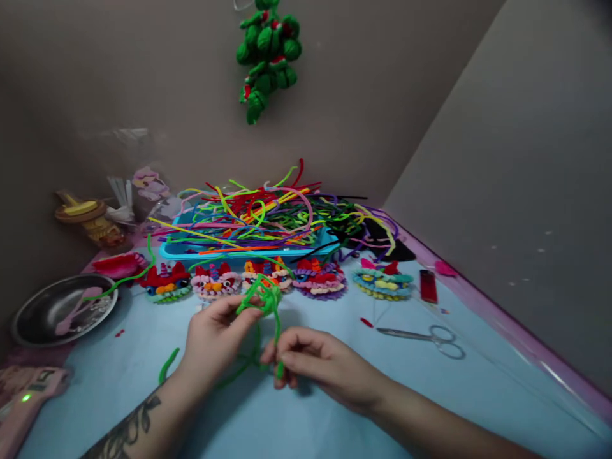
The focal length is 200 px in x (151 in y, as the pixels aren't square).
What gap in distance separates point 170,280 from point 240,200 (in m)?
0.267

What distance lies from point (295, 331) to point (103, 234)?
1.500 ft

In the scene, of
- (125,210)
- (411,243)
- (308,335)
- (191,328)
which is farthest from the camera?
(411,243)

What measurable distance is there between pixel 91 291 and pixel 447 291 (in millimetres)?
662

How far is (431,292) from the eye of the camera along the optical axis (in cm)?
44.4

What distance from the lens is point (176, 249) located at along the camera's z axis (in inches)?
14.42

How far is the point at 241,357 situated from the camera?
26.7 cm

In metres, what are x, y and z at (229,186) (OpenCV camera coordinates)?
(-0.190, -0.147, 0.477)

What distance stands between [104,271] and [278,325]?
1.130 ft

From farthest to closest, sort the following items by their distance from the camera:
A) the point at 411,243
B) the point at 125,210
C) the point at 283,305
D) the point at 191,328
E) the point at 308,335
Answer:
the point at 411,243 → the point at 125,210 → the point at 283,305 → the point at 308,335 → the point at 191,328

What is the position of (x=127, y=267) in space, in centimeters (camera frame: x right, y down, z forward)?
(-33.9, 10.0, 30.5)

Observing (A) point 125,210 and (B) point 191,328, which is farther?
(A) point 125,210

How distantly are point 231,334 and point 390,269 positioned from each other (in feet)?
0.996

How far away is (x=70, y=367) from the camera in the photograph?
0.201 meters

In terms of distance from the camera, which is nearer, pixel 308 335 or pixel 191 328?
pixel 191 328

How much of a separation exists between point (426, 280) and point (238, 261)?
356 millimetres

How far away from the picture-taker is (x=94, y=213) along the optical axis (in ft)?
0.987

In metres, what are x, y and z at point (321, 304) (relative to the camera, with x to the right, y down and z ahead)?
(0.023, 0.173, 0.375)

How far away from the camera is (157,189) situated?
0.409m

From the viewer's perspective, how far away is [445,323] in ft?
1.311

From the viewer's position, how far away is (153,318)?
0.935ft

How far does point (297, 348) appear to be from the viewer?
0.248 m

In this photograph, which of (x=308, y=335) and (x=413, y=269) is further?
(x=413, y=269)
